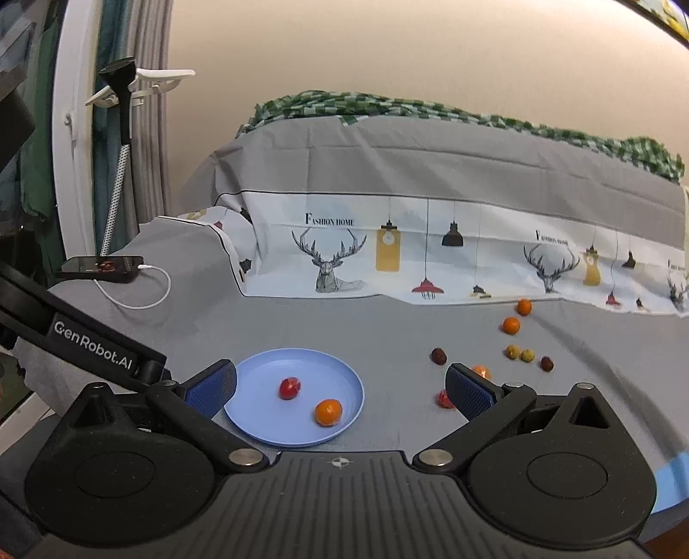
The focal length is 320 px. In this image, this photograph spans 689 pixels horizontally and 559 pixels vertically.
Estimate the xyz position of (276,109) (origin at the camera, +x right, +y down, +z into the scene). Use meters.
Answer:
(-0.201, -0.546, 0.863)

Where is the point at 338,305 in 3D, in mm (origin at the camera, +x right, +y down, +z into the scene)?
(-7, 37, 702)

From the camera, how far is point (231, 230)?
0.724m

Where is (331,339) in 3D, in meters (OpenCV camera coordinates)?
(-0.020, 0.095, 0.590)

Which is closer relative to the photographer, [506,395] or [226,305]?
[506,395]

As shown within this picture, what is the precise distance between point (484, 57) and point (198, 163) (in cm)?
104.2

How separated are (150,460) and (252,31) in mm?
1208

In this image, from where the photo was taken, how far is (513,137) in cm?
72.4

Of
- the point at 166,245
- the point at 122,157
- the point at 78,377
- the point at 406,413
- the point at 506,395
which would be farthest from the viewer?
the point at 122,157

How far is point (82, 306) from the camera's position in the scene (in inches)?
13.39

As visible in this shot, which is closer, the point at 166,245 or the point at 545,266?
the point at 166,245

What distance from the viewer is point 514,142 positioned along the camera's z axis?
0.718 meters

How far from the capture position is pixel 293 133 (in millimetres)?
803

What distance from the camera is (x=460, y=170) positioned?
74.5 centimetres

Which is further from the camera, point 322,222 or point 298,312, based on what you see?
point 322,222

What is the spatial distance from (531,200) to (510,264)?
18.6cm

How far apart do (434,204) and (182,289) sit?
0.608 meters

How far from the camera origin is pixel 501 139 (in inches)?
28.58

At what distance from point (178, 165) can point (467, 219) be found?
1021mm

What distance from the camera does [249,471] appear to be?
2.13 inches

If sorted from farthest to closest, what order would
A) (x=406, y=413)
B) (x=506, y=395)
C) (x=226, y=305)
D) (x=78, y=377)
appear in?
(x=226, y=305) > (x=406, y=413) > (x=78, y=377) > (x=506, y=395)

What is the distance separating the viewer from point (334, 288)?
0.763 m

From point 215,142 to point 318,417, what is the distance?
99.3 centimetres
